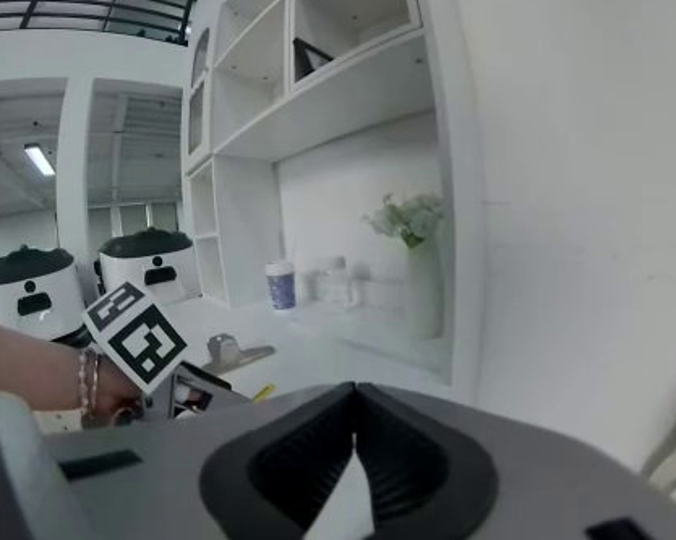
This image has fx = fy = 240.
1. What's the camera depth reading for the spot at [258, 312] in inches? A rough figure will do.
The spot at [258, 312] sits about 29 in away.
2. Okay, the spot at [508, 346] versus the spot at [151, 161]: which one's closer to the camera?
The closer one is the spot at [508, 346].
3. Quick one: depth of the spot at [336, 401] in inches? A rough figure will do.
Somewhere near 4 in.
4. Can you tell how far the spot at [376, 388] is from the camera in inches? A rough figure will do.
Around 4 in.
5. What distance is the spot at [406, 164] from the camera at in inches? A rough figure will do.
Somewhere near 22 in.
6. What's the depth to the spot at [172, 255] in inches? A rough figure will do.
I'd say 48 in.
7. What is the distance between the spot at [172, 255] and the spot at [508, 346], measured point to point in inches? A rough figure will do.
They're about 59 in apart.
